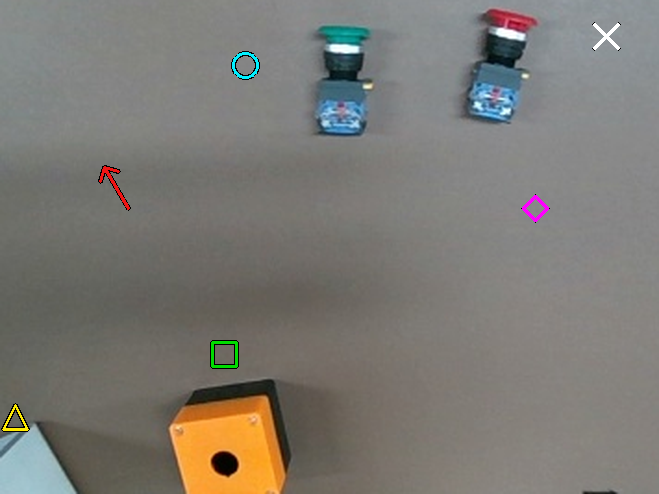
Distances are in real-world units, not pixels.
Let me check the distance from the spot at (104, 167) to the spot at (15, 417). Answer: Approximately 24.2 cm.
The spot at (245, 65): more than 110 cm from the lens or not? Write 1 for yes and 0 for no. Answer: 0
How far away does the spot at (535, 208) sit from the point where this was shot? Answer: Approximately 56.1 cm.
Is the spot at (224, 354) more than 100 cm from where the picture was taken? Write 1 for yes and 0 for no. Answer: 0
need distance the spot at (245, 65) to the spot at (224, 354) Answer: Approximately 24.0 cm.
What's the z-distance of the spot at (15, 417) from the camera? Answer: Approximately 66.2 cm.
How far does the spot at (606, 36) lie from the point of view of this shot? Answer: Approximately 52.1 cm.
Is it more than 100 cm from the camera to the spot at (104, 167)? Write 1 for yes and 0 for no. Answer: 0
